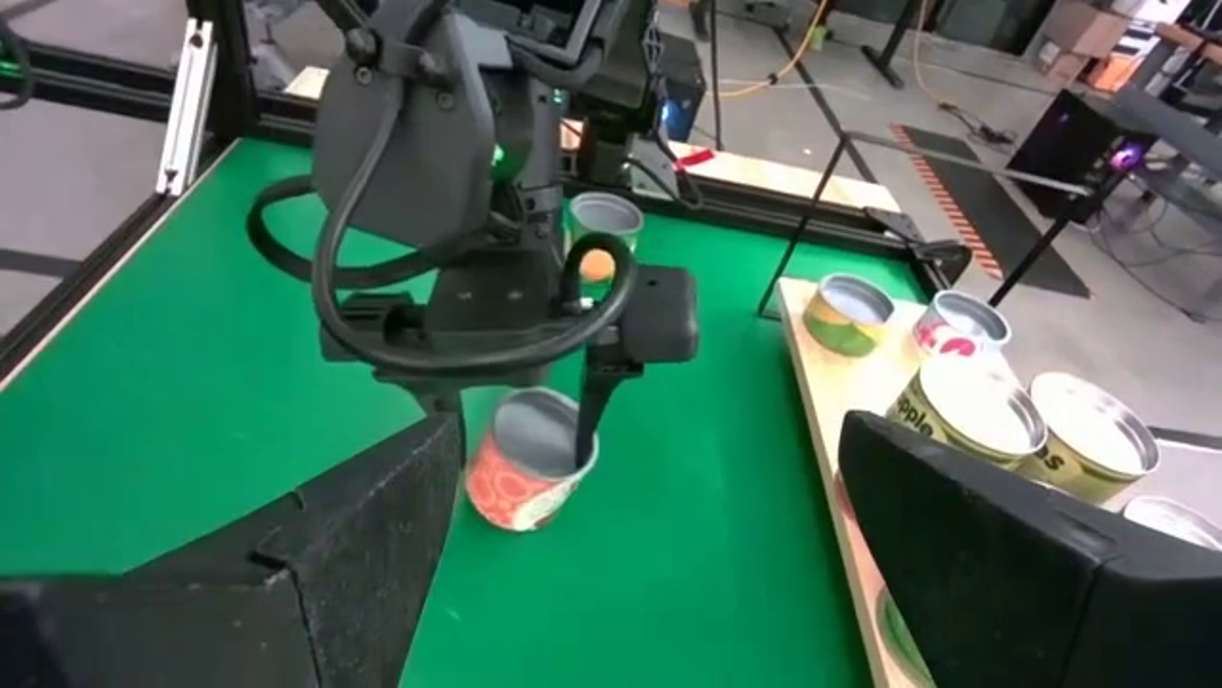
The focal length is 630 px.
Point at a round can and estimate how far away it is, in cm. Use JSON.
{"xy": [524, 476], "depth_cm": 32.5}
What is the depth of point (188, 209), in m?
0.530
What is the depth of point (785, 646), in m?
0.358
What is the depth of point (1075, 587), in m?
0.062
